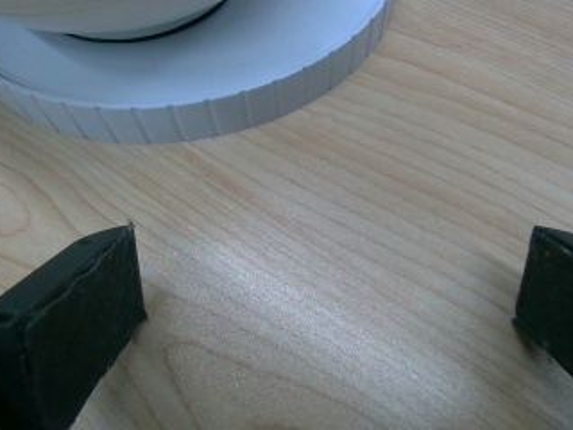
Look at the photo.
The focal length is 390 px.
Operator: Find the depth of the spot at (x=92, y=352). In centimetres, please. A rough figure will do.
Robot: 7 centimetres.
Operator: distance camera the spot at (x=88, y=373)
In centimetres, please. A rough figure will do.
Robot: 7 centimetres.
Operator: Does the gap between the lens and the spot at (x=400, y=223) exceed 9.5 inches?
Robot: No.
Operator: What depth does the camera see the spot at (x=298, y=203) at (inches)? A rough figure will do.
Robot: 4 inches.
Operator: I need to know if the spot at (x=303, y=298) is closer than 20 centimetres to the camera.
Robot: Yes.
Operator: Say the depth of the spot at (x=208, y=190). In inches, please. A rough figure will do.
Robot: 4 inches.
